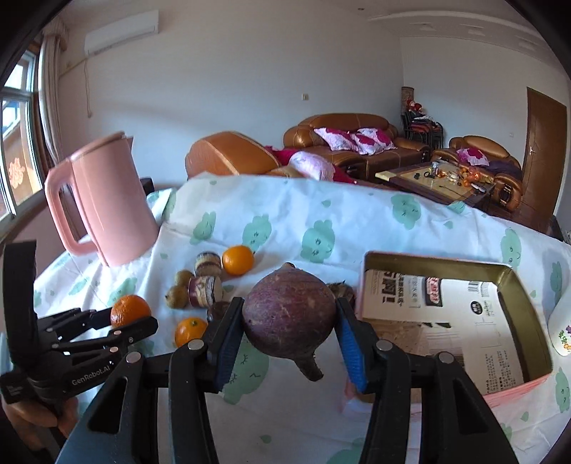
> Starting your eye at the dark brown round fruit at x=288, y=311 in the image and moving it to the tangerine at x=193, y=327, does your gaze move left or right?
left
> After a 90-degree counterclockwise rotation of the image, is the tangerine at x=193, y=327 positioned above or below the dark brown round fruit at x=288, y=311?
below
